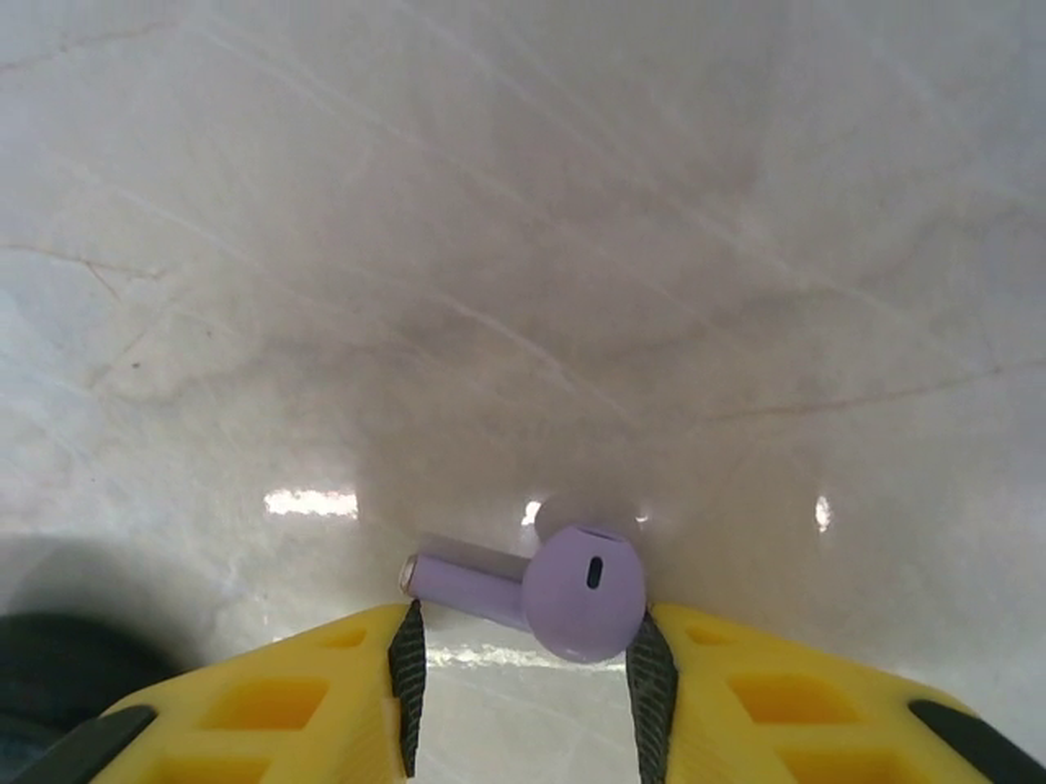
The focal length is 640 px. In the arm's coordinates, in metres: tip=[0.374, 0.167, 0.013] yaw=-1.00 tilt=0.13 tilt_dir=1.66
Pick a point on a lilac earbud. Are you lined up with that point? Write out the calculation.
Lilac earbud: pixel (579, 600)
Going straight down, the gripper lands at: (525, 636)
Gap right in the picture ≈ 0.008 m
Gap up in the picture ≈ 0.012 m
Picture right, in the arm's axes = (cos(yaw), sin(yaw)) = (cos(-1.00), sin(-1.00)) = (0.540, -0.841)
Picture up, in the arm's axes = (-sin(yaw), cos(yaw)) = (0.841, 0.540)
Move = gap right * picture right + gap up * picture up = 0.008 * (0.540, -0.841) + 0.012 * (0.841, 0.540) = (0.014, 0.000) m
Target = tip + move = (0.374, 0.167) + (0.014, 0.000) = (0.388, 0.167) m
Length of the move = sqrt(0.014^2 + 0.000^2) = 0.014 m
Lined up (within 0.02 m)? 0.014 < 0.02, so yes
